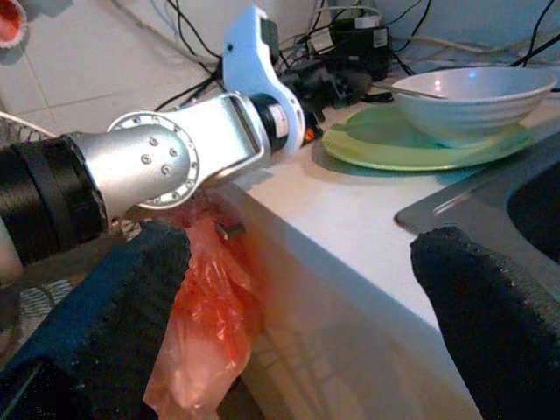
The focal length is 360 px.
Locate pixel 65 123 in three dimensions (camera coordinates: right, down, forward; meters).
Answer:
(-0.422, -0.163, 0.698)

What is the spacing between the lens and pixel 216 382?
0.434 m

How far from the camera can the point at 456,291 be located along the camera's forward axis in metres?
0.081

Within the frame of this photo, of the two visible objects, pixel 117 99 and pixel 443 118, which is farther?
pixel 117 99

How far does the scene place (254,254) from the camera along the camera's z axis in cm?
43.1

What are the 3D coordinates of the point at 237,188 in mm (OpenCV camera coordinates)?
(-46, -20, 400)

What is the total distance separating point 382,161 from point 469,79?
0.179 m

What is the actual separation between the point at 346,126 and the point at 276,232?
0.735 feet

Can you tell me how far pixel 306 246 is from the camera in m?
0.294

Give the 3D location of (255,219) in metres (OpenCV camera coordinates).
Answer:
(-0.023, 0.014, 0.377)

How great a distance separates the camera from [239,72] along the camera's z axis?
0.983 feet

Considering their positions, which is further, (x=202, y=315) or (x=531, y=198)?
(x=202, y=315)

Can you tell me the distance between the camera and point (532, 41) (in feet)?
1.755

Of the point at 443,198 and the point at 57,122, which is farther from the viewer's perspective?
the point at 57,122

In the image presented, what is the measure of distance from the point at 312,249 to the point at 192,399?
0.280 meters

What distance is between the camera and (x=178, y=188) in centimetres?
21.0

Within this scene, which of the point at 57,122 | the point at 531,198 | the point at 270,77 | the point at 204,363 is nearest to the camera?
the point at 270,77

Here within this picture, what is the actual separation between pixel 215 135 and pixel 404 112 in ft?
0.806

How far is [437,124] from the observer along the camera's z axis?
1.205 feet

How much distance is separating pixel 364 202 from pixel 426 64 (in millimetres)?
531

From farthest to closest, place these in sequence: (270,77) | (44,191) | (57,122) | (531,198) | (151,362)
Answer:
(57,122)
(531,198)
(270,77)
(44,191)
(151,362)

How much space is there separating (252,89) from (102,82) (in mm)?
548

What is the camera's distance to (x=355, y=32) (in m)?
0.725
